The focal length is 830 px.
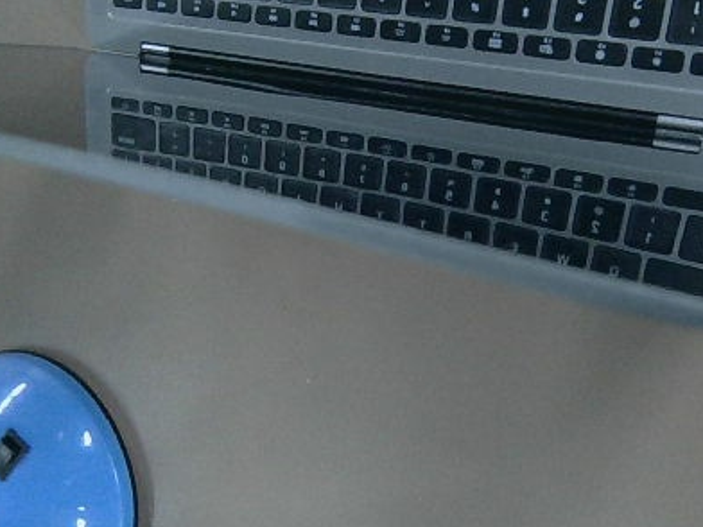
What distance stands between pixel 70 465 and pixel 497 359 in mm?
223

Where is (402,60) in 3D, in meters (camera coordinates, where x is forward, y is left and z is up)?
(0.309, -0.019, 0.076)

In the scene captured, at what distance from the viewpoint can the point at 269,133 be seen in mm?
198

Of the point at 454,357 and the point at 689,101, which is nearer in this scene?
the point at 689,101

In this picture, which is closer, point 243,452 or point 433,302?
point 433,302

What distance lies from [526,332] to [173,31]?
19.5 cm

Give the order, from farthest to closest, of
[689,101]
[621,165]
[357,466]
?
[357,466] → [689,101] → [621,165]

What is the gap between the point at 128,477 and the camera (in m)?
0.408

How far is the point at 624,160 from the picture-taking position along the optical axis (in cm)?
23.7

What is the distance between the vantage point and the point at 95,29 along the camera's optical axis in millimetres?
380

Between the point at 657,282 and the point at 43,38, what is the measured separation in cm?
37.9

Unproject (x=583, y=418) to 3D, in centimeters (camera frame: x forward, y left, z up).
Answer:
(30.2, -8.6, -5.7)

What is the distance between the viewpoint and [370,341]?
34.1 centimetres

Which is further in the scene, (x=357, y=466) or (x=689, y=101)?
(x=357, y=466)

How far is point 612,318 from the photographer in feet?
0.961

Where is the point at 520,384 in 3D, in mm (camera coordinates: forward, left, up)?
(312, -64, -46)

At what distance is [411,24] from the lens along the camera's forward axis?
30.5 centimetres

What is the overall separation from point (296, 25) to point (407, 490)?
0.193 metres

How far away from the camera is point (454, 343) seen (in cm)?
32.3

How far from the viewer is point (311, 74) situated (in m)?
0.329

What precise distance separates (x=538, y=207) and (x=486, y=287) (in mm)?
179

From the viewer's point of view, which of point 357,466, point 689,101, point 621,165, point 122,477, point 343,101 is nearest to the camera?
point 621,165

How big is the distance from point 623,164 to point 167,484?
27.4 cm
